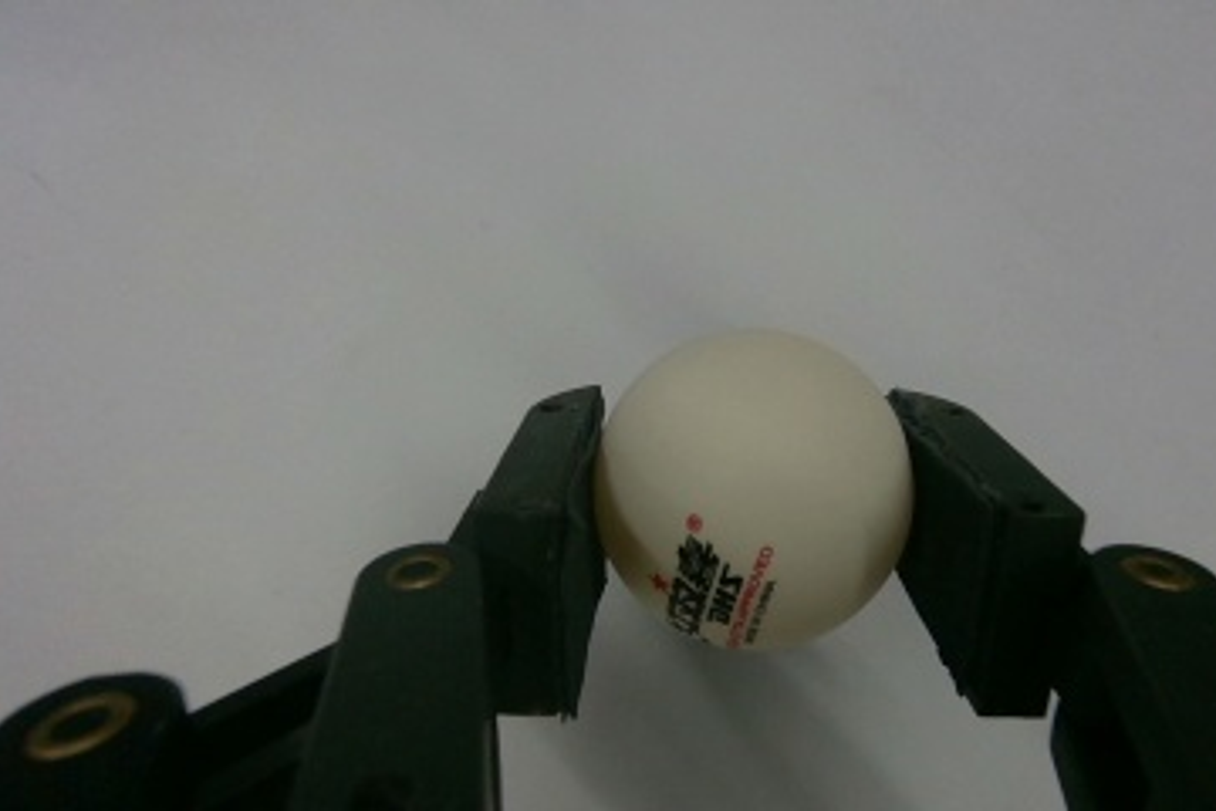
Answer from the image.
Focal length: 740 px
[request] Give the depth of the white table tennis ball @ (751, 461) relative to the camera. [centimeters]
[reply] Somewhere near 6.7 centimetres.
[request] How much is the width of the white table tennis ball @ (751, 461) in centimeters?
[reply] Around 3.3 centimetres across.
